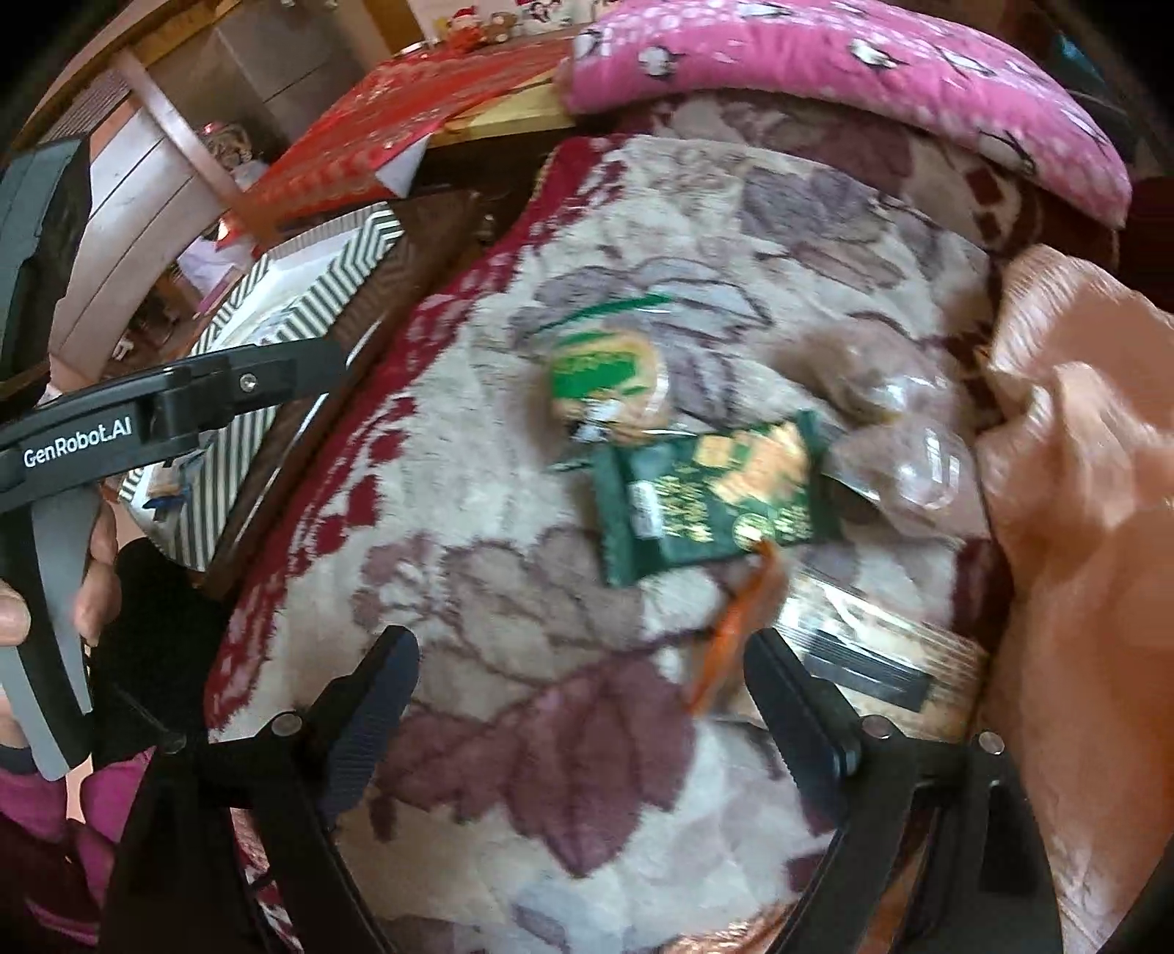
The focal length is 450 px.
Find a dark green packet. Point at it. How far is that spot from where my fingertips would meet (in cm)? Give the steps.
Where the fingertips would meet: at (583, 630), depth ≈ 12.9 cm
Dark green packet: at (679, 501), depth ≈ 16.6 cm
Ahead = object depth − fingertip depth = 16.6 − 12.9 = 3.7 cm
Right of the fingertips ≈ 3.6 cm
Down from the fingertips ≈ -3.8 cm
Straight-line distance = √(ahead² + right² + down²) = √(3.7² + 3.6² + (-3.8)²) = 6.4 cm
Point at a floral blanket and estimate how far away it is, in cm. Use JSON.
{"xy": [548, 803], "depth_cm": 14.7}
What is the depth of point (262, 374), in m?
0.101
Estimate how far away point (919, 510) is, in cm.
12.4
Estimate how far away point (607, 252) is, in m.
0.255
